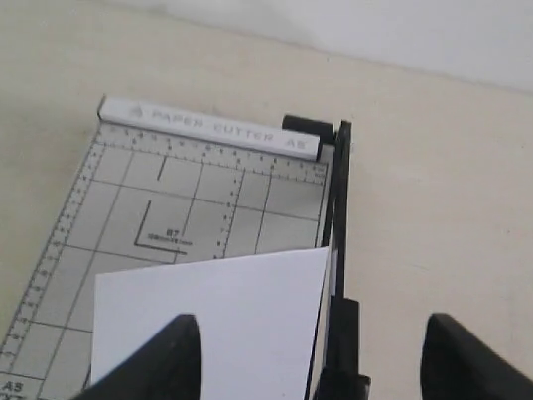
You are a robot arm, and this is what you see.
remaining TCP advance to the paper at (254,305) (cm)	17.4
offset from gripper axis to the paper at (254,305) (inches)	left 1.5; down 3.6
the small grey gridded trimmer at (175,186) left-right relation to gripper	left
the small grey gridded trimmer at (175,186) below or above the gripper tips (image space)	above
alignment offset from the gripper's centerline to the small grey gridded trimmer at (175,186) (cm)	left 9.7; down 2.9
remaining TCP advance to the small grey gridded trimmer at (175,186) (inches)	9.3
